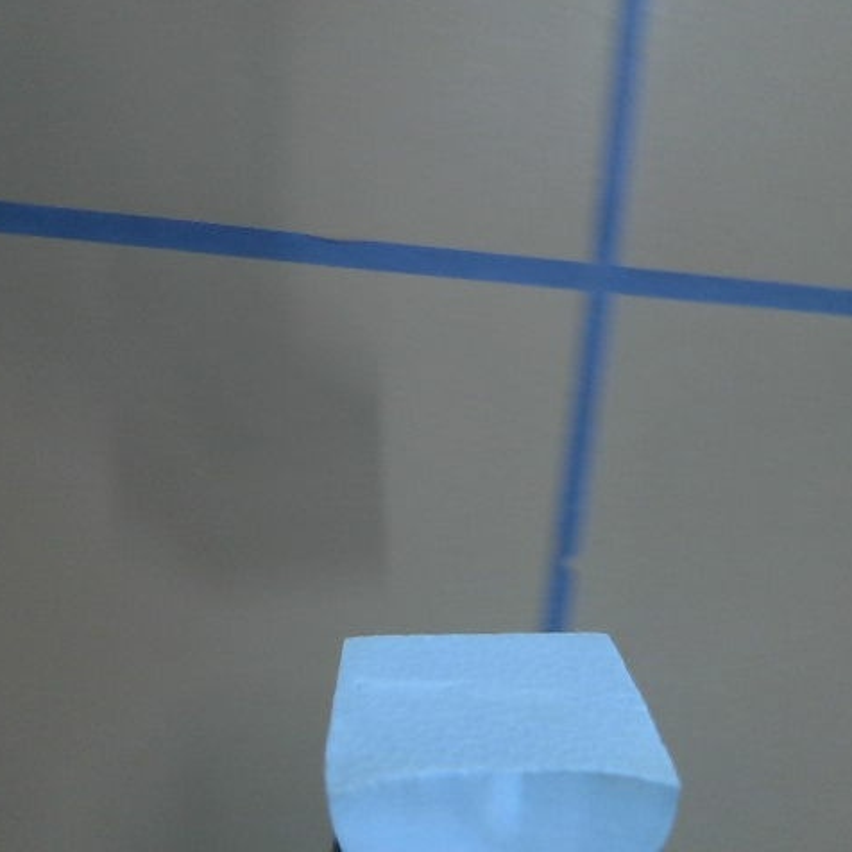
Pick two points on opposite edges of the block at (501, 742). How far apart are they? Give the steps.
True size: about 5.7 cm
Edges: (328, 742), (661, 742)
Apparent size = 661 - 328 = 333 px
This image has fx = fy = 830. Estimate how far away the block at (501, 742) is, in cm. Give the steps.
Depth = focal length * true size / apparent size = 830 * 5.7 / 333 = 14.2 cm
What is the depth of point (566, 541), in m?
0.302
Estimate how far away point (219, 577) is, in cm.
28.7
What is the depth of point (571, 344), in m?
0.297
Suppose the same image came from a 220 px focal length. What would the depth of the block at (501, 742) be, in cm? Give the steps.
Depth = focal length * true size / apparent size = 220 * 5.7 / 333 = 3.8 cm
